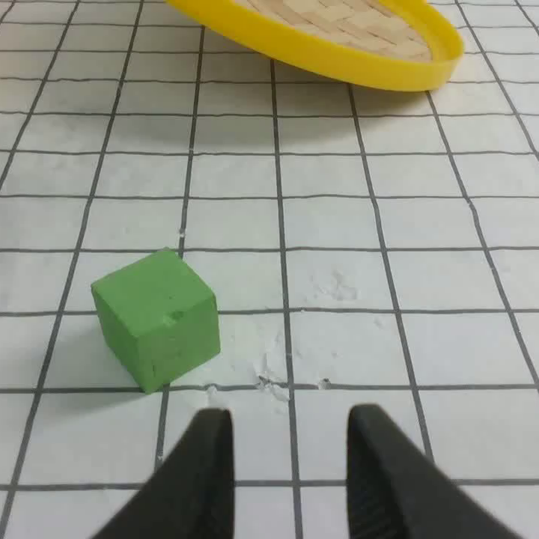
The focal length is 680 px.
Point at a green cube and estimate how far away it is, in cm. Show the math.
Pixel: (156, 318)
Edge pixels: (127, 265), (191, 370)
Apparent span = sqrt((191 - 127)**2 + (370 - 265)**2) = 123 px
Real span ~ 4.8 cm
Distance = focal length * real span / apparent span = 680 * 4.8 / 123 = 26.5 cm
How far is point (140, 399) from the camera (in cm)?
25.9
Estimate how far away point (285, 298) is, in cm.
29.8
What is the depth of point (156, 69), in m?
0.454
